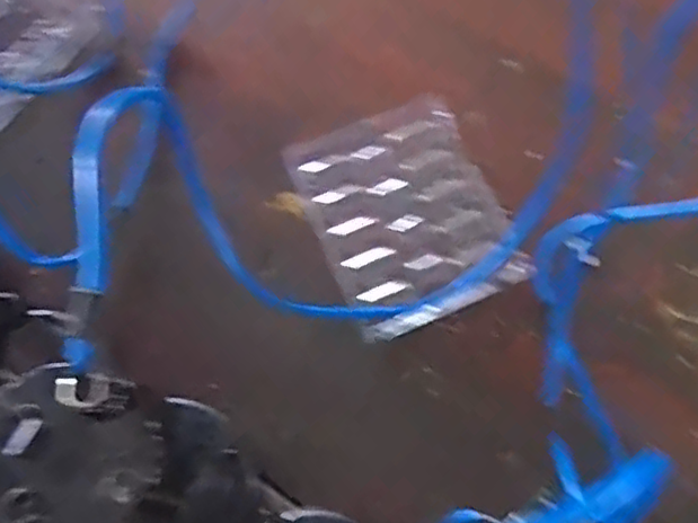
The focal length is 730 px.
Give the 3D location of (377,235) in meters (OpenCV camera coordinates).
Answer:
(0.023, -0.022, 0.591)

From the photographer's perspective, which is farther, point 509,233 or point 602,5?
point 509,233

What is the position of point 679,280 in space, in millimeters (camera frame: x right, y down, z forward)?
(267, 15, 590)

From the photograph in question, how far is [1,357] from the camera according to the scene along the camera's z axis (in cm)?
41.1

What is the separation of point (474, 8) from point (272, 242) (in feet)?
1.115

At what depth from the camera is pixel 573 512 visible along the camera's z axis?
0.249 metres

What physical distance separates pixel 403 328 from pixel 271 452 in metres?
0.145

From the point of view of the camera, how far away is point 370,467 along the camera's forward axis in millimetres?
583

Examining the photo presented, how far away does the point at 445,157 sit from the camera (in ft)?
2.004

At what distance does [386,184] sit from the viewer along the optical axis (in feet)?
1.990

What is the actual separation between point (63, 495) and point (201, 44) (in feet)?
1.403

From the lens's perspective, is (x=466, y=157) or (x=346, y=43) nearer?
(x=466, y=157)

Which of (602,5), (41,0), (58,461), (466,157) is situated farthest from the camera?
(41,0)

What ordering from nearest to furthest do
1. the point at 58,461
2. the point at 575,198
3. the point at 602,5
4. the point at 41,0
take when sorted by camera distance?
the point at 58,461 < the point at 602,5 < the point at 575,198 < the point at 41,0

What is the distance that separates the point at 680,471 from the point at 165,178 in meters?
0.469

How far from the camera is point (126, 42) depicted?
0.652 m

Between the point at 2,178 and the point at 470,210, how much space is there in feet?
1.360

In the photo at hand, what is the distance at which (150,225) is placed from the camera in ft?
2.001

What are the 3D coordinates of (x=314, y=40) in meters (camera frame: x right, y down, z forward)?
(-0.032, -0.203, 0.668)

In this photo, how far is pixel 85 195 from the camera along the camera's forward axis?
30.2 centimetres

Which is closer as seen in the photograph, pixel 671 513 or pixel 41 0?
pixel 671 513

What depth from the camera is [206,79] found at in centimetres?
63.1

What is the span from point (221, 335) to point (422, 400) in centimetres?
16.7
